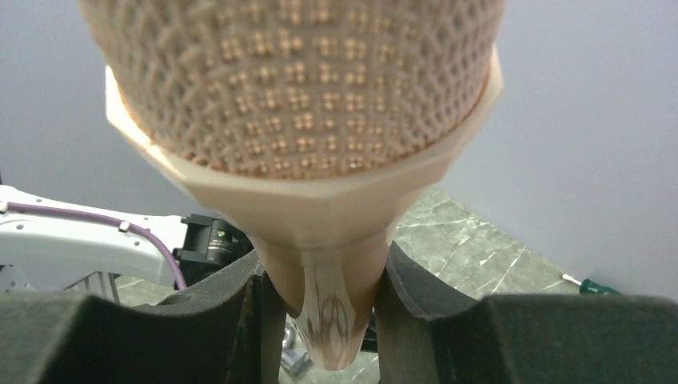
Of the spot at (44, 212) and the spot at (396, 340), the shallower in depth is the spot at (396, 340).
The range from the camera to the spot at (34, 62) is 553 millimetres.
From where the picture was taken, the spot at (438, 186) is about 820 millimetres away.
